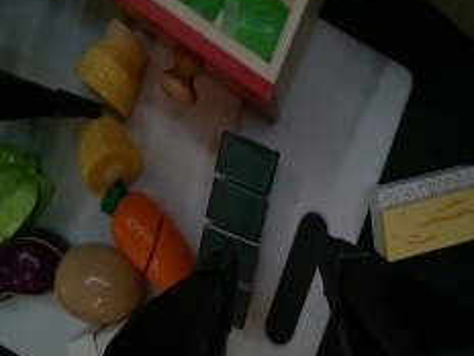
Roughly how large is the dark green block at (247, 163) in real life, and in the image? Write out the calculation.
Physical size ≈ 3.5 cm
Endpoints: (220, 152), (272, 174)
Size in the image = √((272 − 220)² + (174 − 152)²) = 56 px
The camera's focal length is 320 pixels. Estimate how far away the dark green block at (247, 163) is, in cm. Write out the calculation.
Depth = focal length × physical size / size in the image = 320 × 3.5 / 56 = 20.0 cm
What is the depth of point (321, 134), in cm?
23.8
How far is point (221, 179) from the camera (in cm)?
20.6
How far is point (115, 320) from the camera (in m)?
0.221
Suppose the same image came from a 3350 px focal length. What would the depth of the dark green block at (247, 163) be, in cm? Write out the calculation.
Depth = focal length × physical size / size in the image = 3350 × 3.5 / 56 = 209.4 cm
